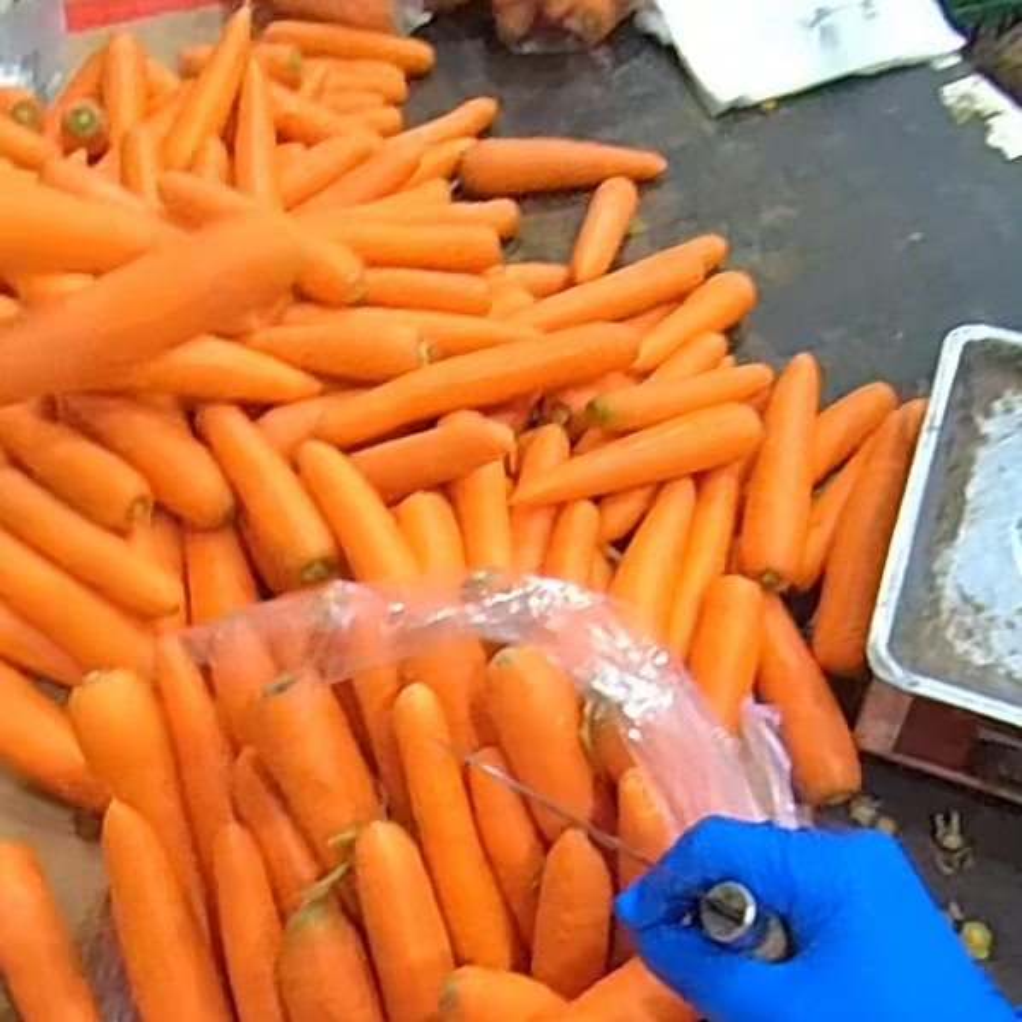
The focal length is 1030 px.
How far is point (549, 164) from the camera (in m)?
0.813
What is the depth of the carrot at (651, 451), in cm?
60.8
